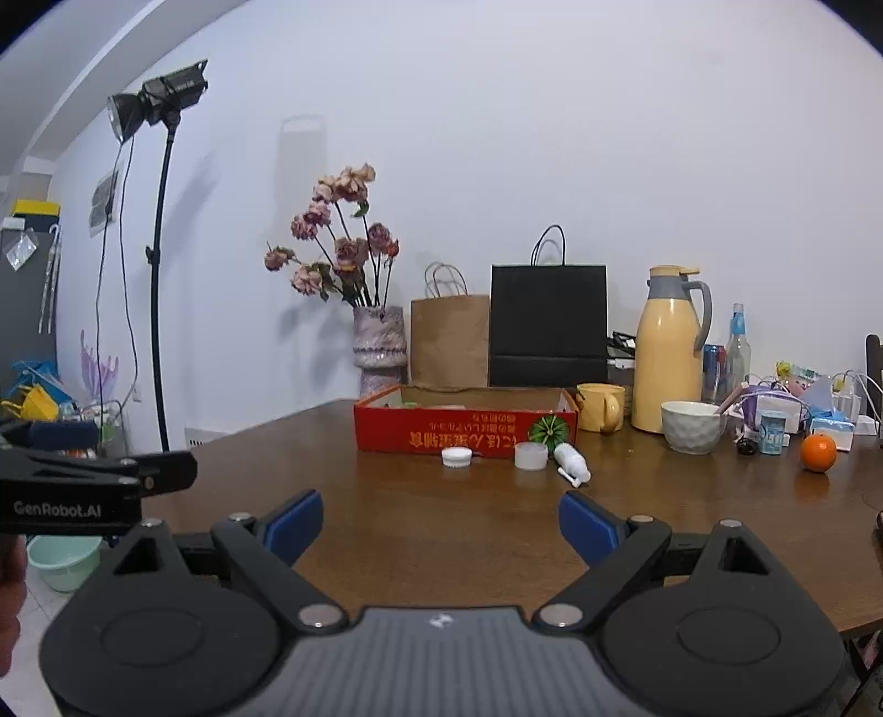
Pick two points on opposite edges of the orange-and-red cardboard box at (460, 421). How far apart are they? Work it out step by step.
Physical span ≈ 32.0 cm
Edge pixels: (354, 419), (576, 424)
Span in the image = √((576 − 354)² + (424 − 419)²) = 222 px
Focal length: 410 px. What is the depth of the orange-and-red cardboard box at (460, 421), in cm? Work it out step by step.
Distance = focal length × physical span ÷ span in the image = 410 × 32.0 ÷ 222 = 59.1 cm
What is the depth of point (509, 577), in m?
0.288
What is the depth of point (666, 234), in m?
0.820
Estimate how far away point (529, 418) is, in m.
0.555
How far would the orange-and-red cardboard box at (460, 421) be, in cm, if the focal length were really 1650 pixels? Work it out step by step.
Distance = focal length × physical span ÷ span in the image = 1650 × 32.0 ÷ 222 = 237.8 cm
